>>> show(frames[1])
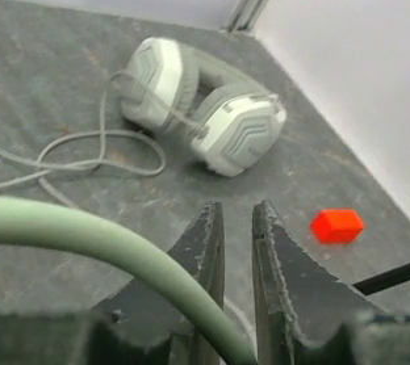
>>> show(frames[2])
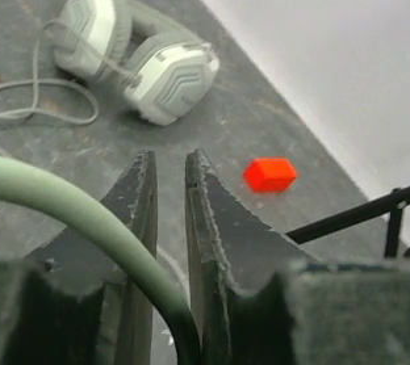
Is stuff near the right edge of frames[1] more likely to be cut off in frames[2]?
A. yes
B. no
B. no

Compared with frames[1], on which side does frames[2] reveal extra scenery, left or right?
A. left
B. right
B. right

